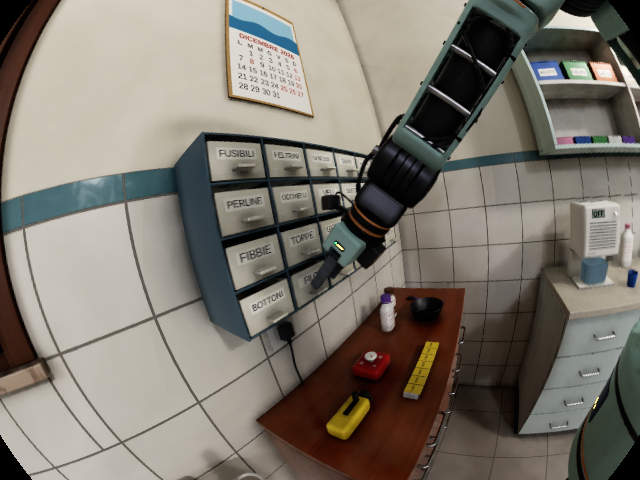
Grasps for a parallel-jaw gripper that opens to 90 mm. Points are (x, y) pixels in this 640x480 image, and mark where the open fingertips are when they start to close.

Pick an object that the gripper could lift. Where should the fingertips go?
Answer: [[408, 371], [437, 372]]

